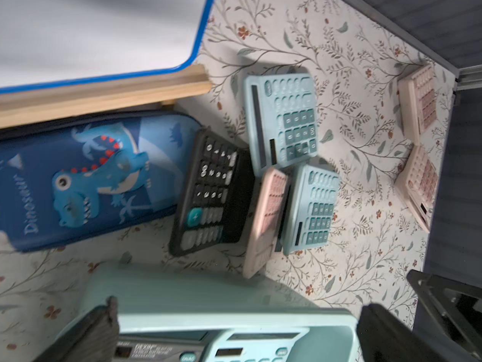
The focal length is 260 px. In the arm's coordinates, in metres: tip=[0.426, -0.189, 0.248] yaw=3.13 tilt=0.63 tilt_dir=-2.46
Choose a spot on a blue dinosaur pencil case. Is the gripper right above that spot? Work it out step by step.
Blue dinosaur pencil case: pixel (52, 184)
Going straight down, the gripper lands at: (141, 210)
Gap right in the picture ≈ -0.073 m
Gap up in the picture ≈ 0.030 m
Picture right, in the arm's axes = (cos(yaw), sin(yaw)) = (cos(3.13), sin(3.13)) = (-1.000, 0.012)
Picture up, in the arm's axes = (-sin(yaw), cos(yaw)) = (-0.012, -1.000)
Move = gap right × picture right + gap up × picture up = -0.073 × (-1.000, 0.012) + 0.030 × (-0.012, -1.000) = (0.073, -0.031) m
New position = tip + move = (0.426, -0.189) + (0.073, -0.031) = (0.499, -0.220) m
Length of the move = √(0.073² + (-0.031)²) = 0.079 m
Lined up (within 0.02 m)? 0.079 ≥ 0.02, so no
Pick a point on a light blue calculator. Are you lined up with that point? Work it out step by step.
Light blue calculator: pixel (246, 356)
Going straight down, the gripper lands at: (141, 210)
Gap right in the picture ≈ 0.105 m
Gap up in the picture ≈ -0.166 m
Picture right, in the arm's axes = (cos(yaw), sin(yaw)) = (cos(3.13), sin(3.13)) = (-1.000, 0.012)
Picture up, in the arm's axes = (-sin(yaw), cos(yaw)) = (-0.012, -1.000)
Move = gap right × picture right + gap up × picture up = 0.105 × (-1.000, 0.012) + (-0.166) × (-0.012, -1.000) = (-0.103, 0.167) m
New position = tip + move = (0.426, -0.189) + (-0.103, 0.167) = (0.323, -0.022) m
Length of the move = √((-0.103)² + 0.167²) = 0.196 m
Lined up (within 0.02 m)? 0.196 ≥ 0.02, so no
